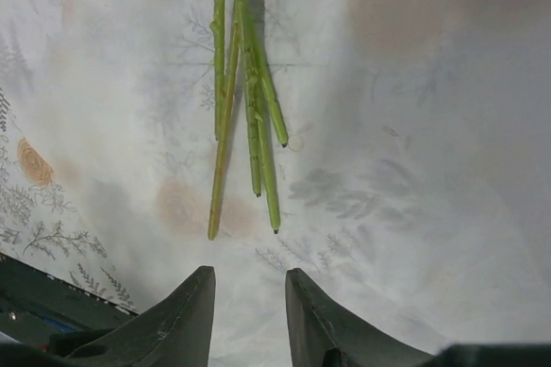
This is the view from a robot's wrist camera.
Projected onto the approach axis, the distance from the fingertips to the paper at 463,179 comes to 0.050 metres.
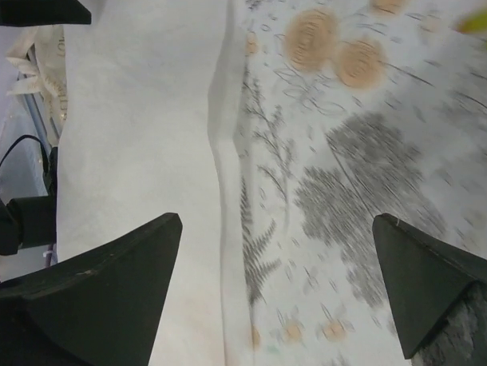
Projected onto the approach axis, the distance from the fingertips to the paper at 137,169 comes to 0.154 metres.
